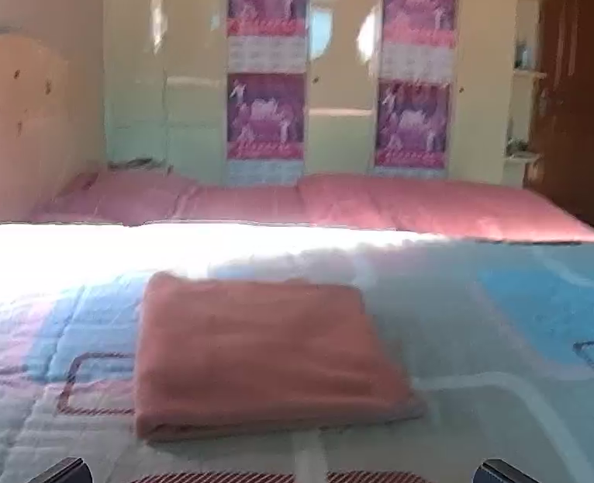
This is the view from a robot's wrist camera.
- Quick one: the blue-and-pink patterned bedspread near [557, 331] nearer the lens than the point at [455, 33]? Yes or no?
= Yes
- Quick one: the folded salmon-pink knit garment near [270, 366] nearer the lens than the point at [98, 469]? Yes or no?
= No
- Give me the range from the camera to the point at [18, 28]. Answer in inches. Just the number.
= 65.5
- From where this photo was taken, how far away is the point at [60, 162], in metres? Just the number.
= 1.984
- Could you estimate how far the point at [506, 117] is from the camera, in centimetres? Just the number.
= 304.8
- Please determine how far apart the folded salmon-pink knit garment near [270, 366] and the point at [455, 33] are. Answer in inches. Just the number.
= 107.6
